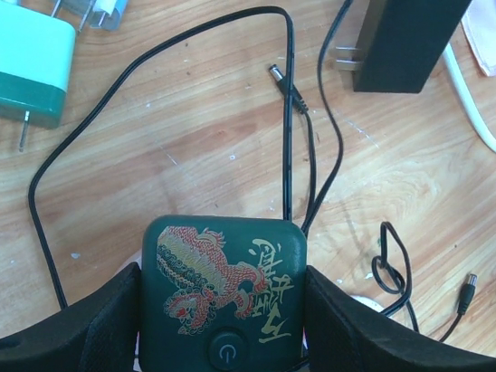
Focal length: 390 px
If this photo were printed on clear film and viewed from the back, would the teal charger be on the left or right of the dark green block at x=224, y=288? right
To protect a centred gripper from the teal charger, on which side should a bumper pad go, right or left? left
